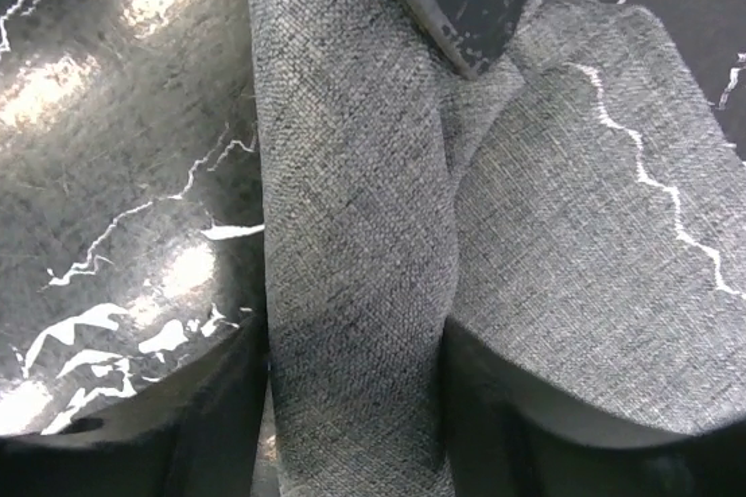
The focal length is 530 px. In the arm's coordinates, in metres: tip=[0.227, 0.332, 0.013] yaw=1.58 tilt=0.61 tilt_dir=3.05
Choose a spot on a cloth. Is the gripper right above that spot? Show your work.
Cloth: at (562, 204)
Spot straight below the gripper: (347, 326)
Error right in the picture ≈ 0.059 m
Error up in the picture ≈ 0.034 m
Picture right, in the arm's axes = (cos(yaw), sin(yaw)) = (cos(1.58), sin(1.58)) = (-0.009, 1.000)
Picture up, in the arm's axes = (-sin(yaw), cos(yaw)) = (-1.000, -0.009)
Move = error right × picture right + error up × picture up = 0.059 × (-0.009, 1.000) + 0.034 × (-1.000, -0.009) = (-0.035, 0.059) m
Goal = tip + move = (0.227, 0.332) + (-0.035, 0.059) = (0.192, 0.391) m
Distance to move = √((-0.035)² + 0.059²) = 0.069 m
Lined up (within 0.02 m)? 0.069 ≥ 0.02, so no
